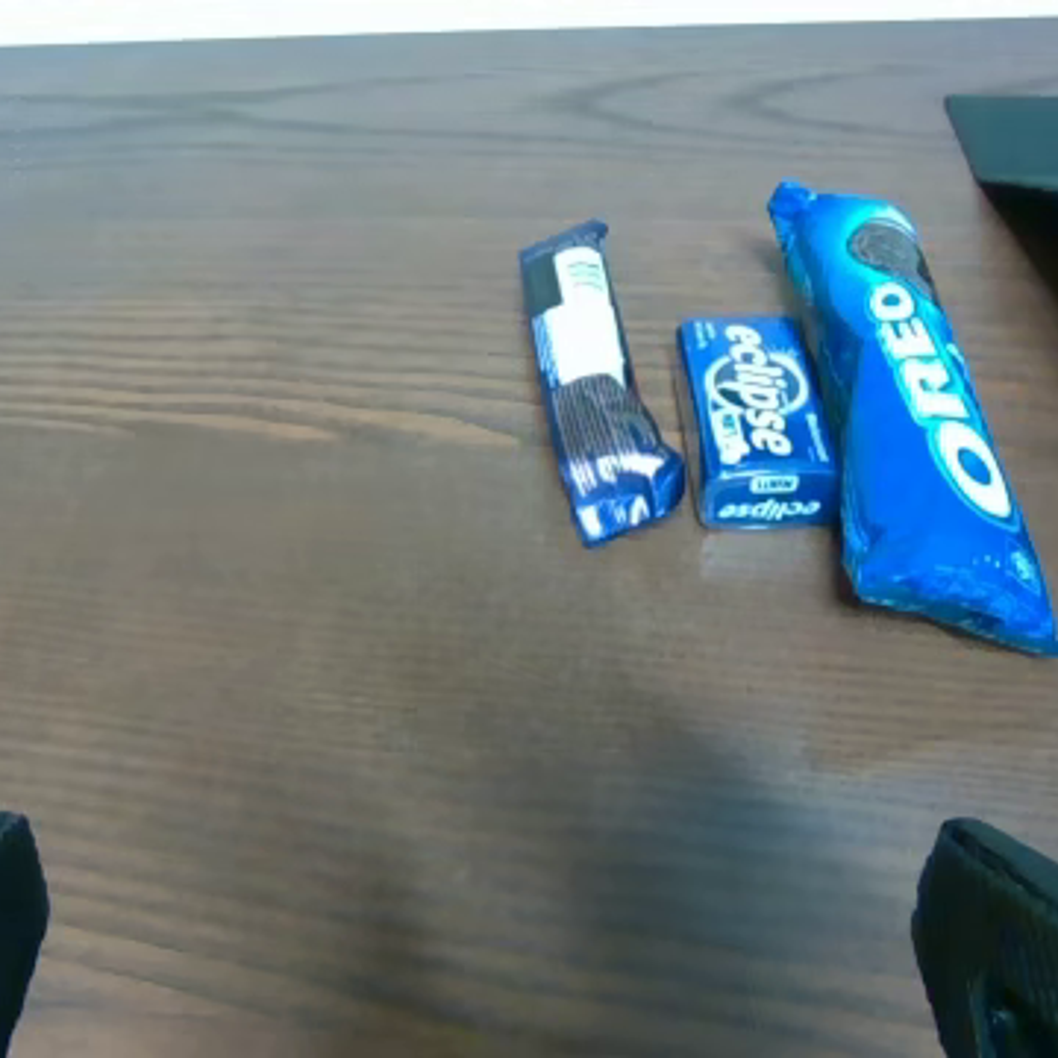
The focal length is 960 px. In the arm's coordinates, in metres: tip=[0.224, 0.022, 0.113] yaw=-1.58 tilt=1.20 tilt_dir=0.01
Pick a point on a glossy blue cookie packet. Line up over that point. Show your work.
Glossy blue cookie packet: pixel (938, 545)
Going straight down, the gripper lands: below the image
Gap right in the image ≈ 0.110 m
Gap up in the image ≈ 0.115 m
Image right, in the arm's axes = (cos(yaw), sin(yaw)) = (cos(-1.58), sin(-1.58)) = (-0.009, -1.000)
Image up, in the arm's axes = (-sin(yaw), cos(yaw)) = (1.000, -0.009)
Move = gap right * image right + gap up * image up = 0.110 * (-0.009, -1.000) + 0.115 * (1.000, -0.009) = (0.114, -0.111) m
Goal = tip + move = (0.224, 0.022) + (0.114, -0.111) = (0.338, -0.089) m
Length of the move = sqrt(0.114^2 + (-0.111)^2) = 0.159 m
Lined up already (within 0.02 m)? 0.159 >= 0.02, so no
